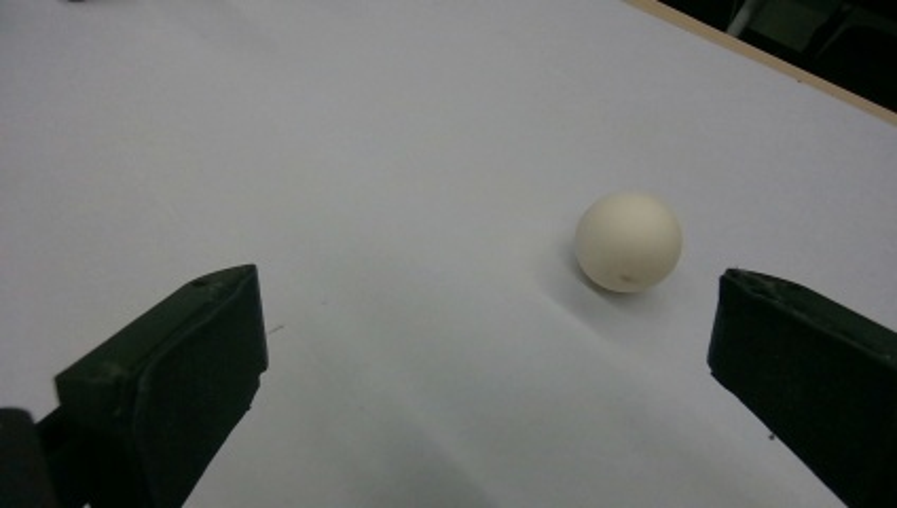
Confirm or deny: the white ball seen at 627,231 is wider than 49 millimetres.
no

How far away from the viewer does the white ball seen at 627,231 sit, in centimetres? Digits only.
17.0

